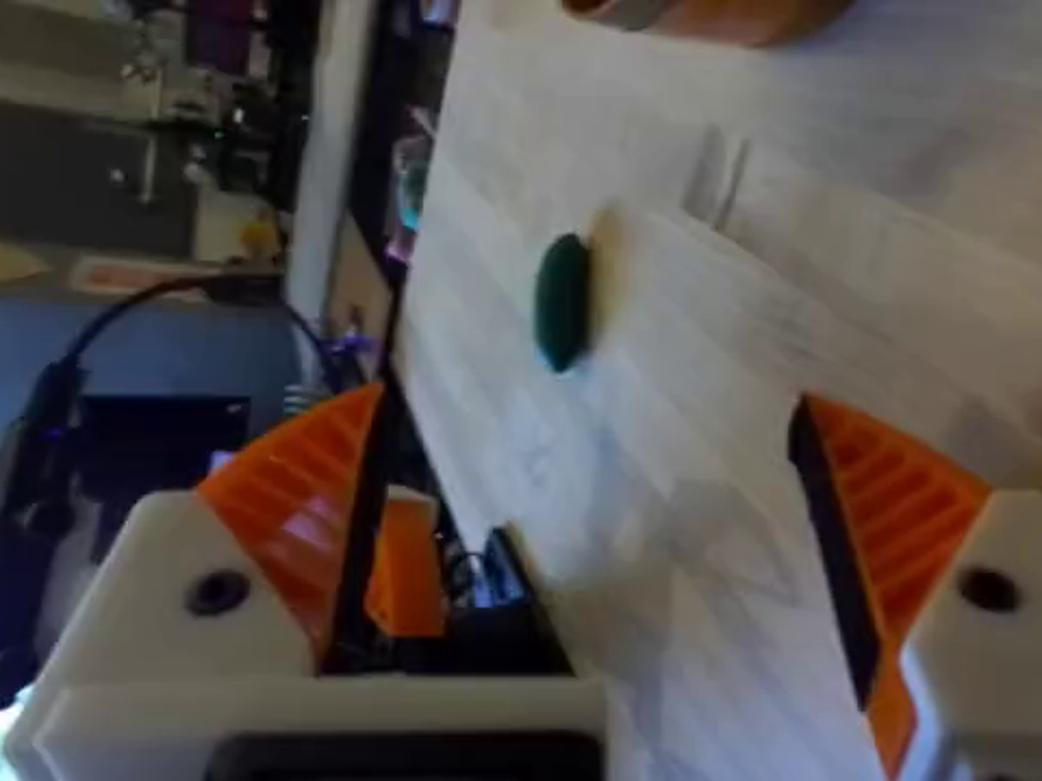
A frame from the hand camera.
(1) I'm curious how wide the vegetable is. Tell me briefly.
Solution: Close to 3.5 centimeters.
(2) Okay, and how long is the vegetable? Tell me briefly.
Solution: Approximately 8.9 centimeters.
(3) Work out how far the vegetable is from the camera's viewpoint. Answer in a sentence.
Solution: I'd estimate 51.4 centimeters.
